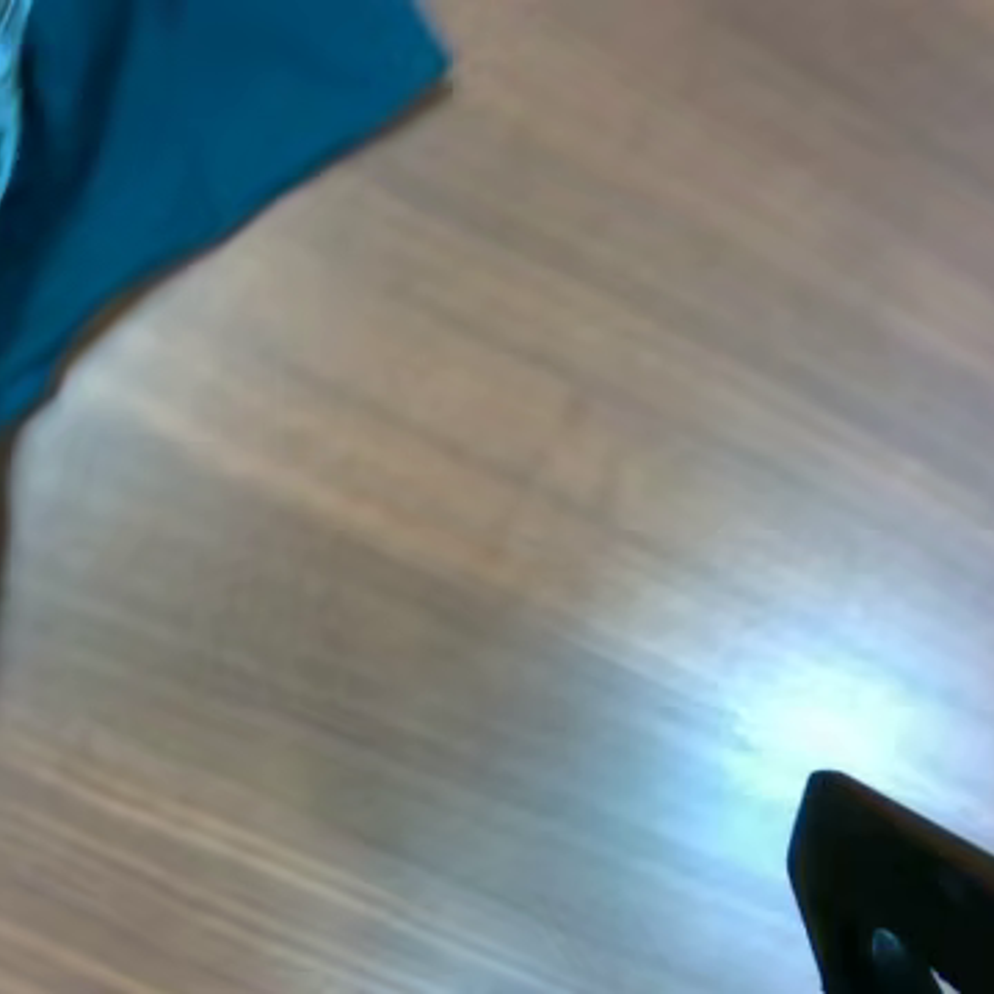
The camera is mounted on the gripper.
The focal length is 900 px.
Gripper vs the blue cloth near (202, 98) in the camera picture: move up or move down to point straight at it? Looks like up.
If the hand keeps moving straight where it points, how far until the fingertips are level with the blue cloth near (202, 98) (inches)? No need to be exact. The blue cloth near (202, 98): 13 inches.
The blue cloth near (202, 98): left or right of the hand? My answer: left.
